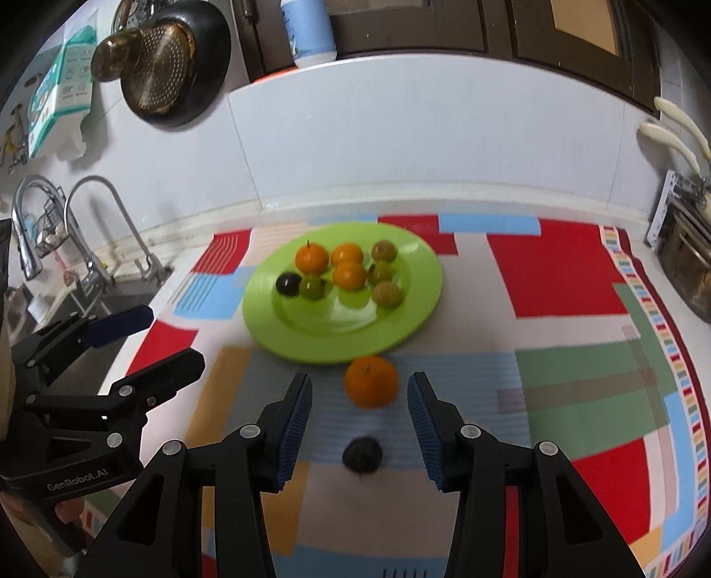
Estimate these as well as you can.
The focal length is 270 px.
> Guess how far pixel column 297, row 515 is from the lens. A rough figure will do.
It's 6 in away.
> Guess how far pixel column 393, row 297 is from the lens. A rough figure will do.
It's 10 in away.
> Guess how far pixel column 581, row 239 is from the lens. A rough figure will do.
It's 12 in away.
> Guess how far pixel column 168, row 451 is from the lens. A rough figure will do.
It's 2 in away.
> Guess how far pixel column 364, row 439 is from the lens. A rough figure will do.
It's 7 in away.
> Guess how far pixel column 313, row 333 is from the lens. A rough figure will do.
It's 10 in away.
